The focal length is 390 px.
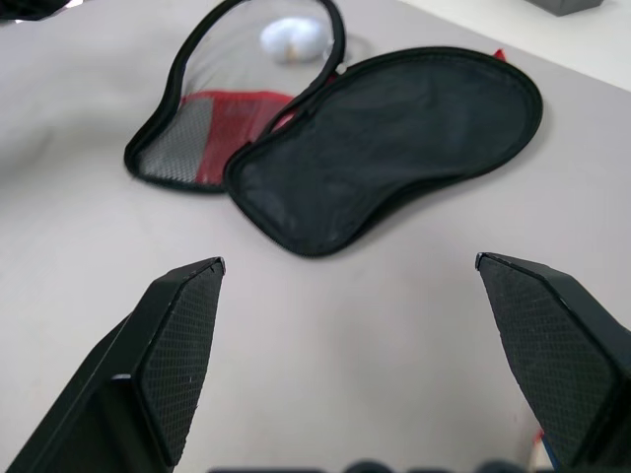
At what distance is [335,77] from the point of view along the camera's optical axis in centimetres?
35.1

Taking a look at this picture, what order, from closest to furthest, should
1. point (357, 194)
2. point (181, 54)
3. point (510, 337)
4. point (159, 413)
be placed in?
1. point (159, 413)
2. point (510, 337)
3. point (357, 194)
4. point (181, 54)

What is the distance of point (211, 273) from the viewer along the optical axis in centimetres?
9.6

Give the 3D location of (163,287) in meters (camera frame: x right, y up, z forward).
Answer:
(-0.029, -0.010, 0.076)

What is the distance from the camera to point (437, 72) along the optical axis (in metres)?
0.345

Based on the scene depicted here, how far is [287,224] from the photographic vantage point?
253 mm

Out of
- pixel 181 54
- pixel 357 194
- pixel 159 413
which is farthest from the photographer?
pixel 181 54

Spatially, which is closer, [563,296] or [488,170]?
[563,296]

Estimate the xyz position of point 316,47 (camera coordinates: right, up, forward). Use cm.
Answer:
(0.6, 18.4, 37.8)

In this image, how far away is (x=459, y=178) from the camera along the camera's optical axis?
0.267 metres

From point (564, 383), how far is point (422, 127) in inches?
10.45

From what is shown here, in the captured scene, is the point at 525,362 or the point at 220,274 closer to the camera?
the point at 525,362

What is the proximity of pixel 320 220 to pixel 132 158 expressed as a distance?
0.174m

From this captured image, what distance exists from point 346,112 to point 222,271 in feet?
0.823

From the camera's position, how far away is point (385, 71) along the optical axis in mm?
352

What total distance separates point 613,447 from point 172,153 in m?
0.321

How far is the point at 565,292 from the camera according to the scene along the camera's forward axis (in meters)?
0.073

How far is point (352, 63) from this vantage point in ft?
1.234

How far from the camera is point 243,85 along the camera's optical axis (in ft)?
1.207

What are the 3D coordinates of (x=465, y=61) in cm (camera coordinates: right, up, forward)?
(14.1, 15.9, 35.1)
